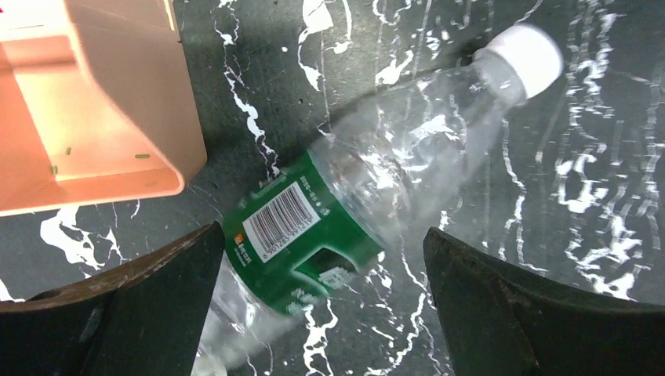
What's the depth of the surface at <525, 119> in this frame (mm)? ~192 millimetres
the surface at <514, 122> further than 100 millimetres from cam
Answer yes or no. Yes
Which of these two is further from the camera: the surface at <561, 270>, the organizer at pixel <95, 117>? The surface at <561, 270>
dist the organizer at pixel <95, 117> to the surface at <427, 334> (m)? ~0.248 metres
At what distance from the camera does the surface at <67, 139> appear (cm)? ~17.3 centimetres
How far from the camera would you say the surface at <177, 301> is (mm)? ~106 millimetres
